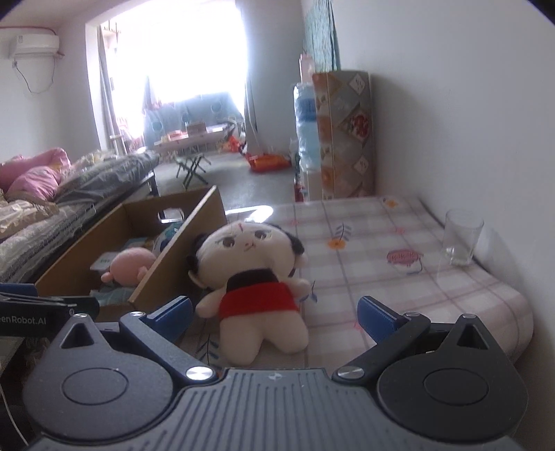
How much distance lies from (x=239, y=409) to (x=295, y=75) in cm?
267.2

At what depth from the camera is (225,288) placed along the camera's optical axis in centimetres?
30.2

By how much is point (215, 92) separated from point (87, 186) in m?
3.241

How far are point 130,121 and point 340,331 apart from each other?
4001mm

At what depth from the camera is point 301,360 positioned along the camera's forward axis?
262 mm

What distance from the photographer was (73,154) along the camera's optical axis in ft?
7.849

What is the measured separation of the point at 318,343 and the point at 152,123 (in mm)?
4274

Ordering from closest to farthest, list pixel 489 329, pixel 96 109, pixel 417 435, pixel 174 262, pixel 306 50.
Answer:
pixel 417 435 < pixel 489 329 < pixel 174 262 < pixel 306 50 < pixel 96 109

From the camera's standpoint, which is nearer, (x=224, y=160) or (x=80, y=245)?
(x=80, y=245)

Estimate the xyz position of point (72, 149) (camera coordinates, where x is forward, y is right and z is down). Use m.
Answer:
(2.363, -2.555, -1.103)

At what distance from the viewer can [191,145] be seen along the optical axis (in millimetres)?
2446

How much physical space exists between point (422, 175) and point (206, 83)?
3.588 metres

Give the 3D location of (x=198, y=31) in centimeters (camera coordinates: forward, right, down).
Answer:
(261.7, -106.4, -283.6)

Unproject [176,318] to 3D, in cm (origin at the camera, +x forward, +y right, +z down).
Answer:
(10.3, -4.3, 3.5)

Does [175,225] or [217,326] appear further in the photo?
[175,225]

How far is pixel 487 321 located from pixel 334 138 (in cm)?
72.1

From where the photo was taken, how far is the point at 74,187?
814mm

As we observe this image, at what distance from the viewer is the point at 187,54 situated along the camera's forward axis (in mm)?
2789

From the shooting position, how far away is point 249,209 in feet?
2.174

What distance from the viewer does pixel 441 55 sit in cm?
35.1

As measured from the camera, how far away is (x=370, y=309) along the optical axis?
4.32 inches

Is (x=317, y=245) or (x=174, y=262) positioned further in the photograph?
(x=317, y=245)

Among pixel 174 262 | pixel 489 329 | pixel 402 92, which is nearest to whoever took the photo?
pixel 489 329
